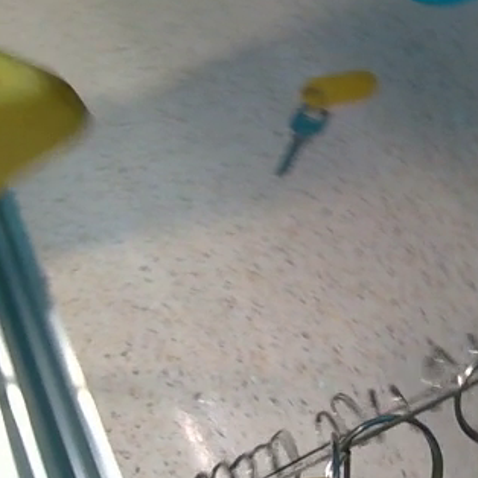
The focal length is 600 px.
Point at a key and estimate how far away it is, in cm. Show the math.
Location: (308, 121)
Endpoints: (281, 176), (315, 109)
Span in pixels = sqrt((315 - 281)^2 + (176 - 109)^2) = 75 px
Actual span: about 5.0 cm
Distance from the camera = focal length * actual span / span in pixels = 600 * 5.0 / 75 = 40.0 cm
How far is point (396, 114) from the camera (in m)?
0.365
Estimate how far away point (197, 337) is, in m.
0.358
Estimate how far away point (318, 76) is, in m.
0.396
